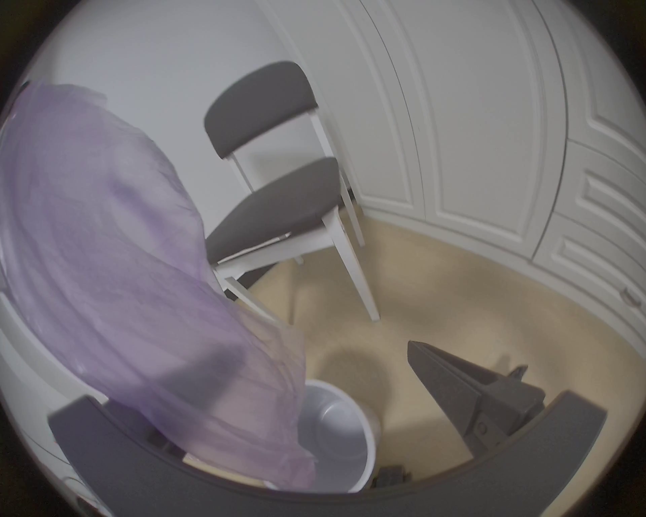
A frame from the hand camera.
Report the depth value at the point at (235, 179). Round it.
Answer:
72 cm
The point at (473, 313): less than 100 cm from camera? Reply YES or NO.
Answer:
YES
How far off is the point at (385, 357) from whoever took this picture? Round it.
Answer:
44 cm
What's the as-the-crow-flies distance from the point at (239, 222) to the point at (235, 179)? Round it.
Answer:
51 cm
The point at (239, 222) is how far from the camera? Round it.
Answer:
37 cm
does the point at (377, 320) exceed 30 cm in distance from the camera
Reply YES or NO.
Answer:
YES
